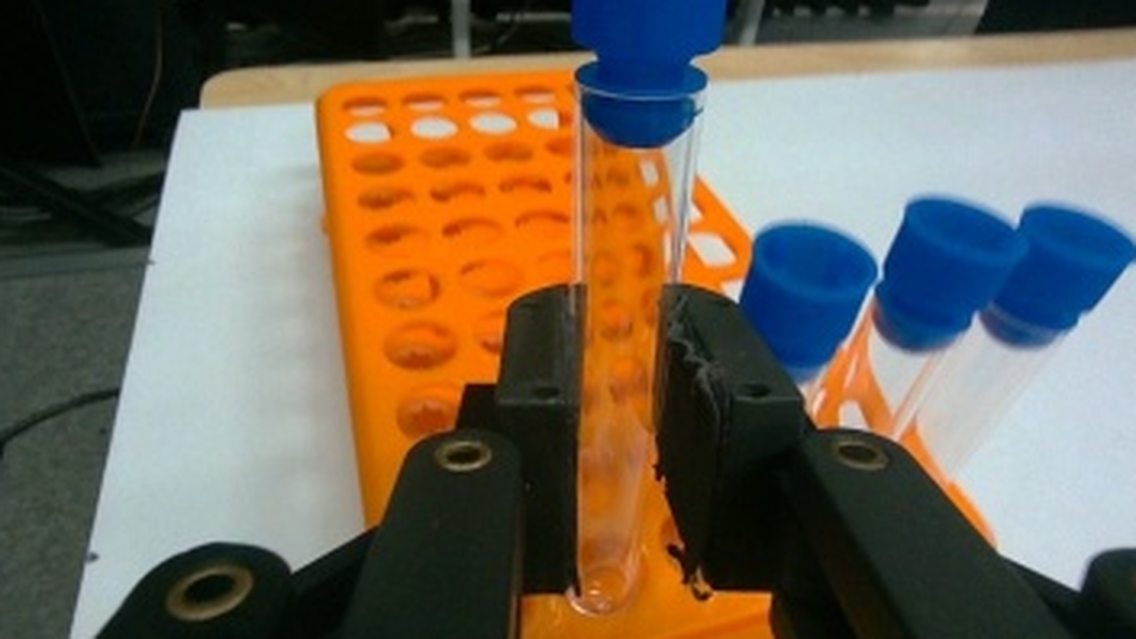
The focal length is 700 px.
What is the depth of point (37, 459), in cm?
92.4
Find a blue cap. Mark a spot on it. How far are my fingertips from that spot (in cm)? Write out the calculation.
Where the fingertips would meet: pixel (612, 370), depth ~ 11.4 cm
Blue cap: pixel (956, 250), depth ~ 9.5 cm
Ahead = object depth - fingertip depth = 9.5 - 11.4 = -1.9 cm
Right of the fingertips ~ 4.5 cm
Down from the fingertips ~ -1.8 cm
Straight-line distance = sqrt(ahead**2 + right**2 + down**2) = sqrt((-1.9)**2 + 4.5**2 + (-1.8)**2) = 5.2 cm
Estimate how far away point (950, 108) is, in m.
0.420
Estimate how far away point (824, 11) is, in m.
2.316
